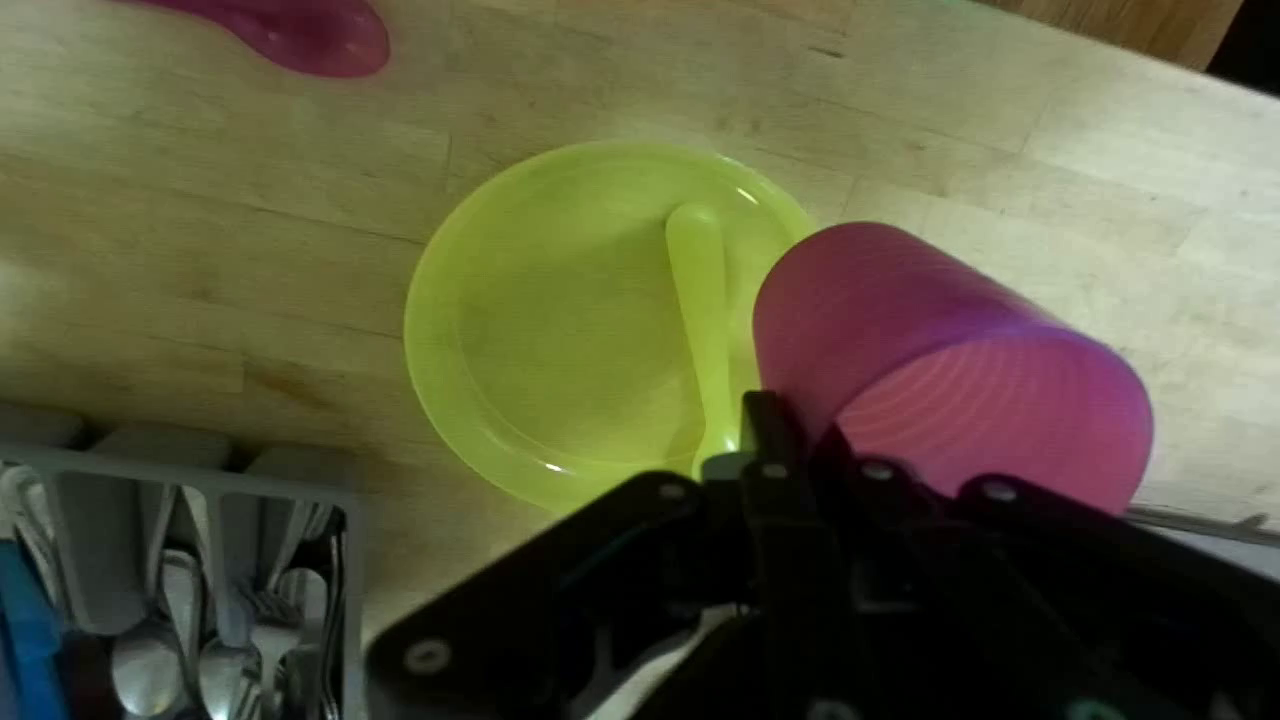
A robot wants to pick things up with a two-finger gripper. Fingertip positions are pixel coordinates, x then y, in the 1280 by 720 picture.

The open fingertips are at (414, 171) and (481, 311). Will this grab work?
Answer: No

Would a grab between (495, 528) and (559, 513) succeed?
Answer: No

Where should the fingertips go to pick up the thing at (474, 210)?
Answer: [[407, 218], [492, 265]]

